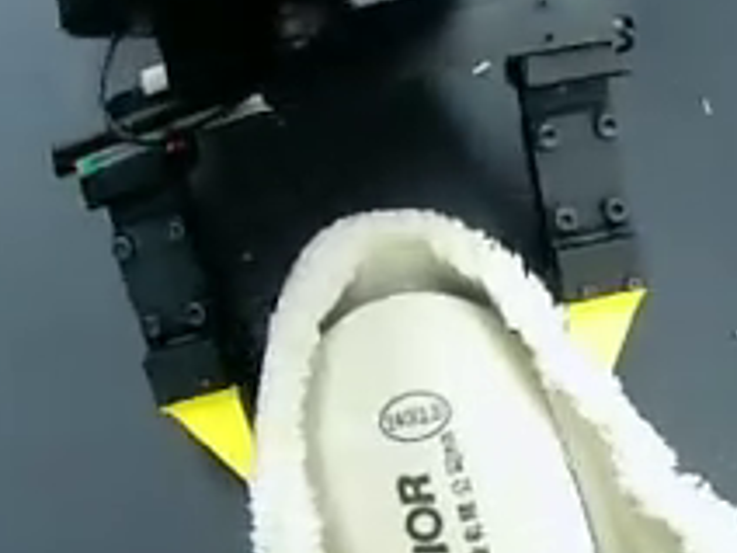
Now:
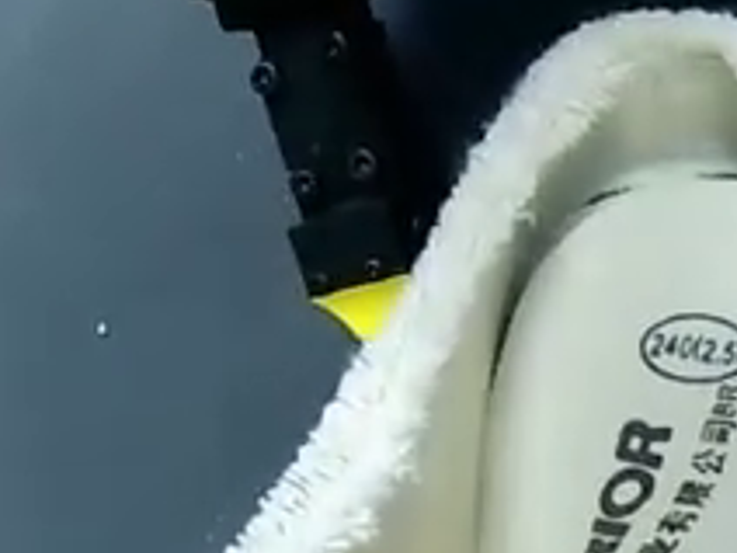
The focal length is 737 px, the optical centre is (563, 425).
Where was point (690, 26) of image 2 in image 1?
[407, 224]
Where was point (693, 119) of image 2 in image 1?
[405, 270]
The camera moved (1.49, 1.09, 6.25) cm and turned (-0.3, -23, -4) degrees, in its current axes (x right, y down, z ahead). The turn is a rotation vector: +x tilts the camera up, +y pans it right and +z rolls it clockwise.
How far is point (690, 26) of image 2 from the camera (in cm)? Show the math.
Match in image 1: (407, 224)
Lens distortion: too large to triangulate
Estimated depth ≈ 9.3 cm
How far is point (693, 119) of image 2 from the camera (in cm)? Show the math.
Match in image 1: (405, 270)
Lens distortion: too large to triangulate
Estimated depth ≈ 10.4 cm
